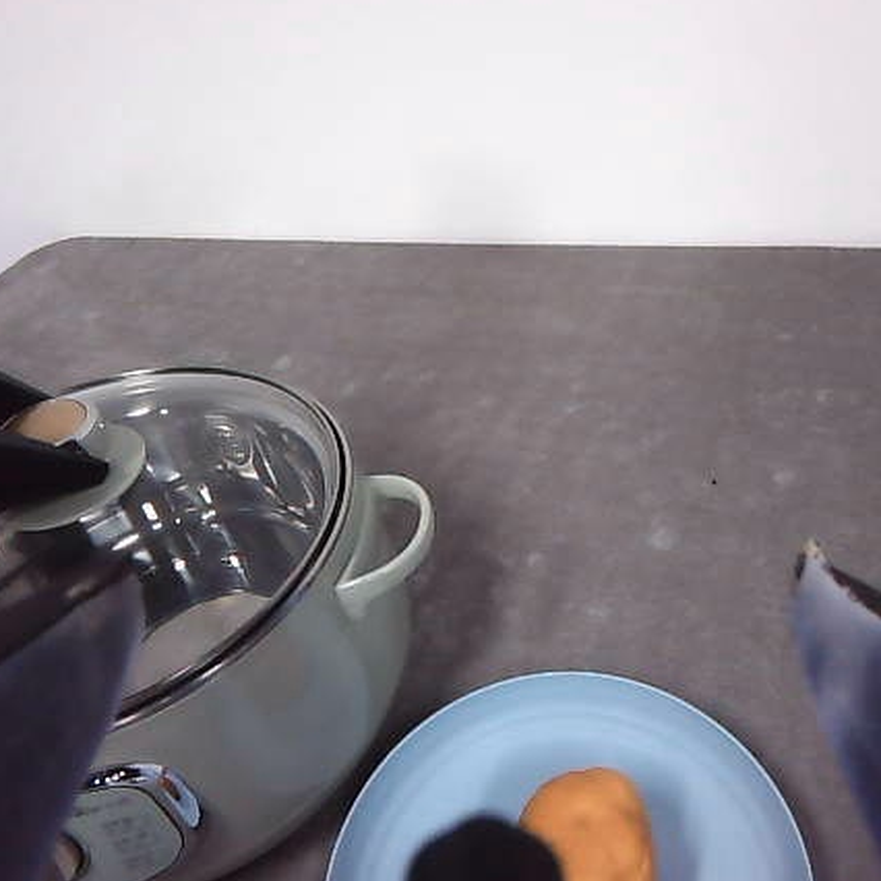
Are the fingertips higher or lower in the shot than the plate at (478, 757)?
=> higher
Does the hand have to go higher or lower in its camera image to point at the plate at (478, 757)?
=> down
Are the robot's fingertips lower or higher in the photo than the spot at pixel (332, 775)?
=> higher
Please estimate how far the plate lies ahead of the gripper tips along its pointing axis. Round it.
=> ~24 cm
